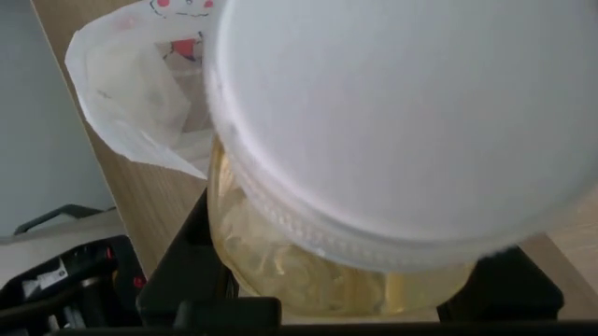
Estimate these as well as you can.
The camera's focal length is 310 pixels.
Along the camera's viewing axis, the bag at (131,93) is 14 inches out.
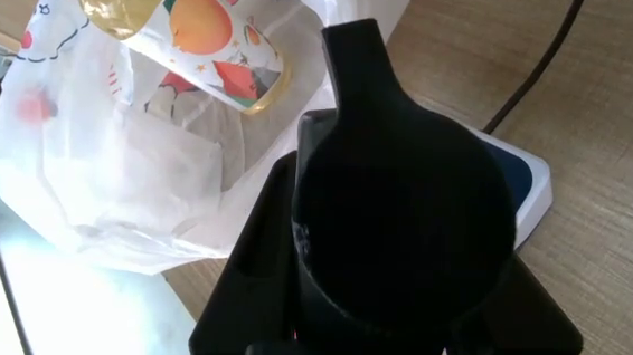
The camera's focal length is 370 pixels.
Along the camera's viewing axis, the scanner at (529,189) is 6 inches out.
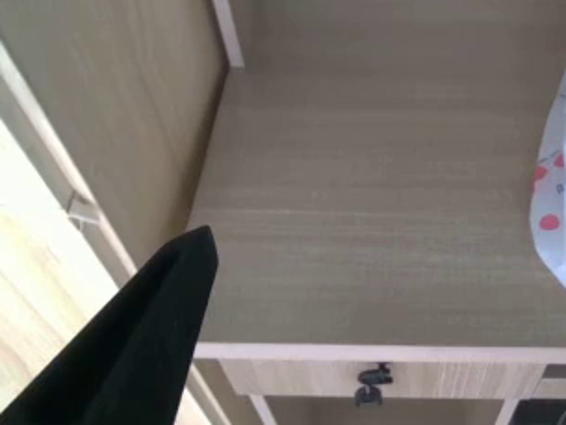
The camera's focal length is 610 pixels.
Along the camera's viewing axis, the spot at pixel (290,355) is 19 inches out.
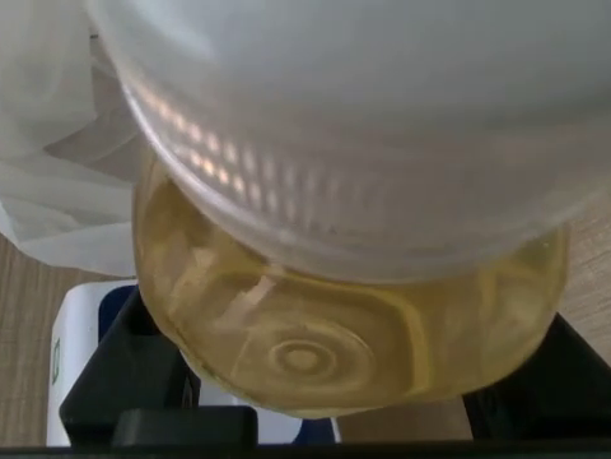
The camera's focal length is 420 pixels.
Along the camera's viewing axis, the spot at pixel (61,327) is 6 inches out.
